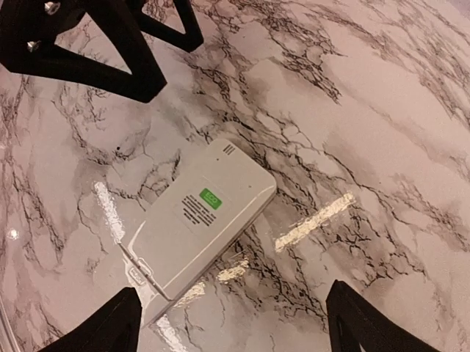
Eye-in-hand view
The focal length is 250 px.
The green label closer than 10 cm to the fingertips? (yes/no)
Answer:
Yes.
